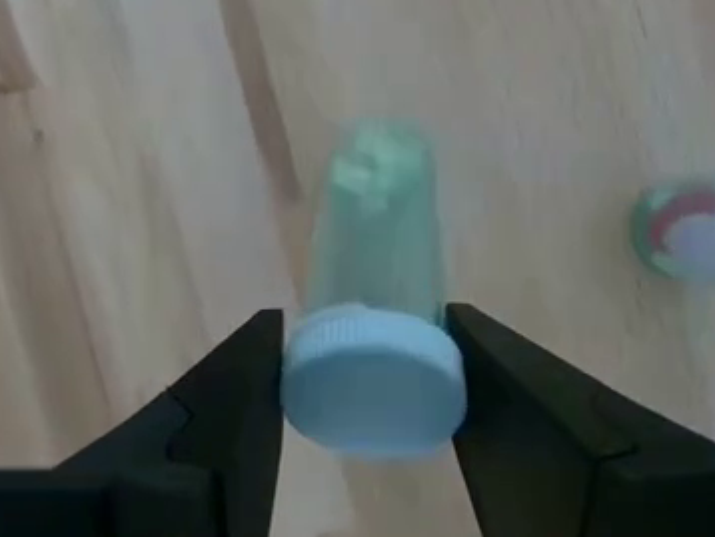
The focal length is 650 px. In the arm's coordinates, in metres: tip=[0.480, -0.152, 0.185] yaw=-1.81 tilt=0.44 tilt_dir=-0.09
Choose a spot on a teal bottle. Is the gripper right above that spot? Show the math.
Teal bottle: at (366, 242)
Spot straight below the gripper: (361, 334)
Gap right in the picture ≈ 0.001 m
Gap up in the picture ≈ 0.016 m
Picture right, in the arm's axes = (cos(yaw), sin(yaw)) = (cos(-1.81), sin(-1.81)) = (-0.237, -0.972)
Picture up, in the arm's axes = (-sin(yaw), cos(yaw)) = (0.972, -0.237)
Move = gap right × picture right + gap up × picture up = 0.001 × (-0.237, -0.972) + 0.016 × (0.972, -0.237) = (0.015, -0.005) m
New position = tip + move = (0.480, -0.152) + (0.015, -0.005) = (0.495, -0.157) m
Distance to move = √(0.015² + (-0.005)²) = 0.016 m
Lined up (within 0.02 m)? 0.016 < 0.02, so yes
